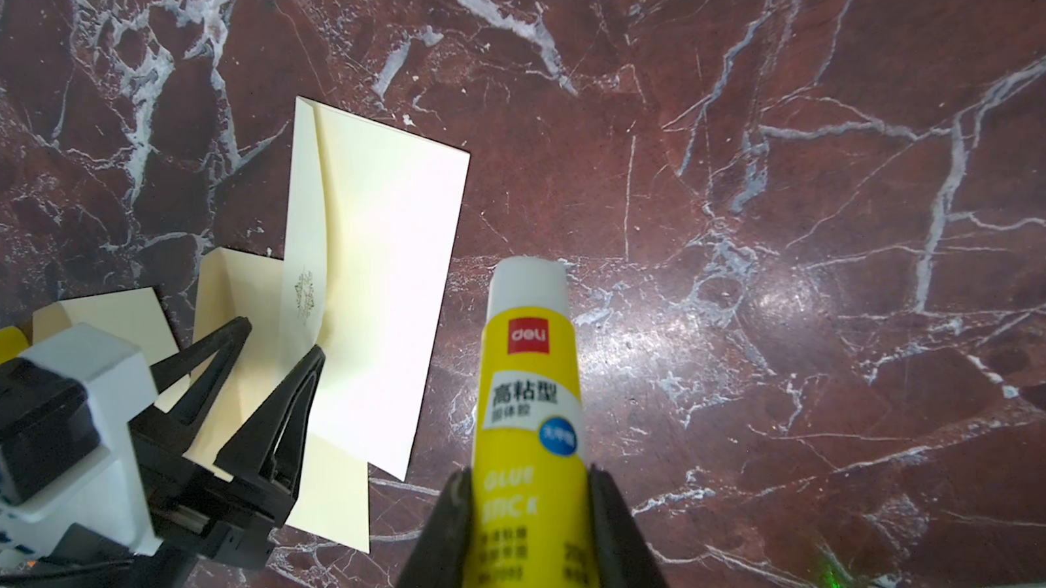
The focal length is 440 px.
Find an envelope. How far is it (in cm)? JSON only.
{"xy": [377, 181], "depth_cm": 26.0}
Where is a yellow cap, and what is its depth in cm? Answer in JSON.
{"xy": [2, 344], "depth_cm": 37.7}
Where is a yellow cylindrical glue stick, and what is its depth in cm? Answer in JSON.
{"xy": [530, 573], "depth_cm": 6.8}
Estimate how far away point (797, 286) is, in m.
0.22
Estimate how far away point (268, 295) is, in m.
0.30
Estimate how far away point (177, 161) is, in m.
0.29
